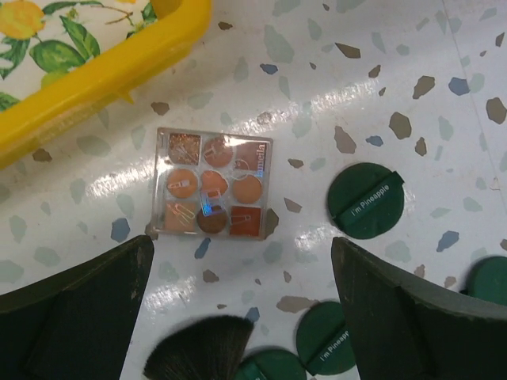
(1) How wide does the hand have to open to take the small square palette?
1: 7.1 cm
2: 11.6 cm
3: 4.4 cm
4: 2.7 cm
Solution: 1
